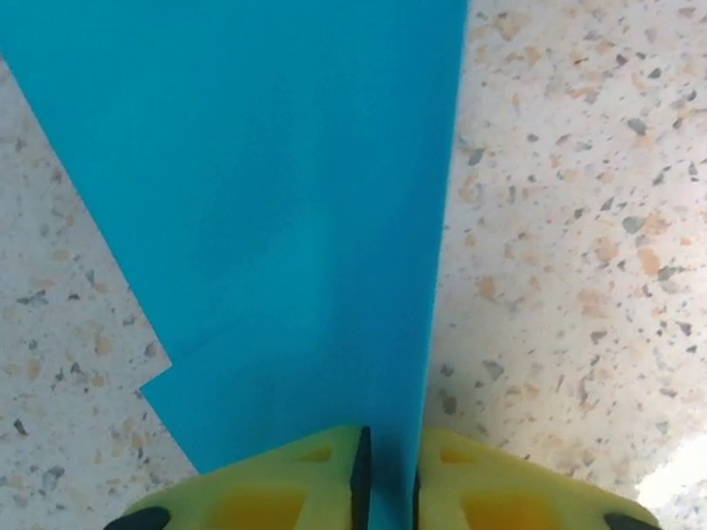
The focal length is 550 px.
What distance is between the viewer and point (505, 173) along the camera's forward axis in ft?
0.298

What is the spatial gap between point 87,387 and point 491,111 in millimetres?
92

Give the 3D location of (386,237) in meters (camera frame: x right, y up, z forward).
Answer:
(0.006, 0.005, 0.095)

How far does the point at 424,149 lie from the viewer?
0.093m

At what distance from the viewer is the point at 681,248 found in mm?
85

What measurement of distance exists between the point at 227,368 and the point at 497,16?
78 millimetres

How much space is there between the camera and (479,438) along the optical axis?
0.306 ft

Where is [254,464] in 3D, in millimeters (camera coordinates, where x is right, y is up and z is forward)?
(-13, -27, 75)

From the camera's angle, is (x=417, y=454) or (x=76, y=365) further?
(x=76, y=365)

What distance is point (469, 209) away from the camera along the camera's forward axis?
92mm

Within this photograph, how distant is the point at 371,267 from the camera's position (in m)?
0.096

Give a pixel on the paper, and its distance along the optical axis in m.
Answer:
[251,126], 0.099 m

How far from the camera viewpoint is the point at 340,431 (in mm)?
86

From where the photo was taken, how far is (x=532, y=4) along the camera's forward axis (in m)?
0.089

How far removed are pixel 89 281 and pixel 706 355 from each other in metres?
0.111

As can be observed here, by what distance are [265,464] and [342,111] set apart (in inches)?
2.31
